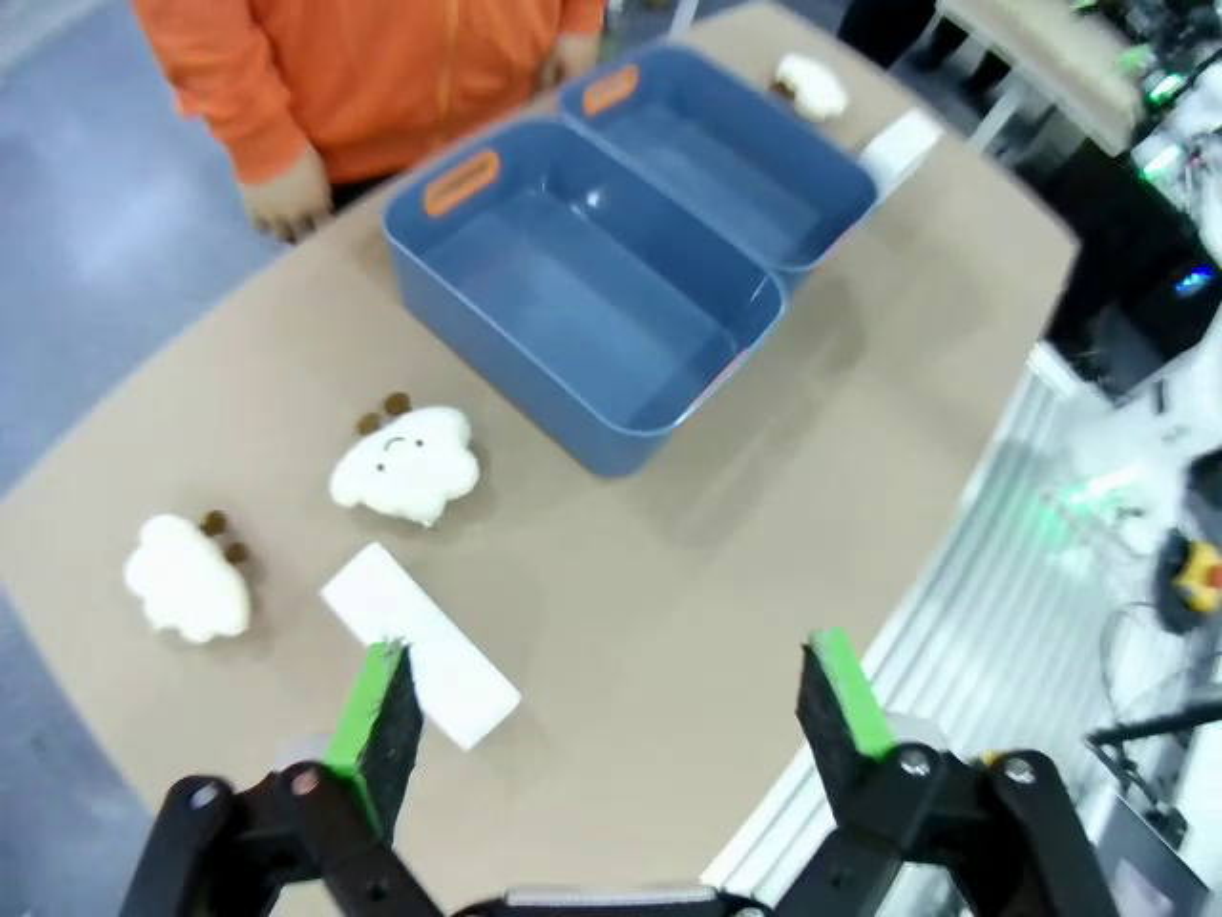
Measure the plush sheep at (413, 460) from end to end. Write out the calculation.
Real span ≈ 9.1 cm
Opposite edges: (354, 446), (478, 476)
Span in pixels = √((478 - 354)² + (476 - 446)²) = 128 px
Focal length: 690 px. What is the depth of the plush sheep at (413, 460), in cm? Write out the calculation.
Depth = focal length · real span / span in pixels = 690 · 9.1 / 128 = 49.1 cm
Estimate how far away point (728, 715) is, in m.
0.476
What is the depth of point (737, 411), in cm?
57.5
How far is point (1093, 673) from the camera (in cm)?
71.3
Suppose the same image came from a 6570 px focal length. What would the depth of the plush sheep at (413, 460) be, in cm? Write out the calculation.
Depth = focal length · real span / span in pixels = 6570 · 9.1 / 128 = 467.1 cm
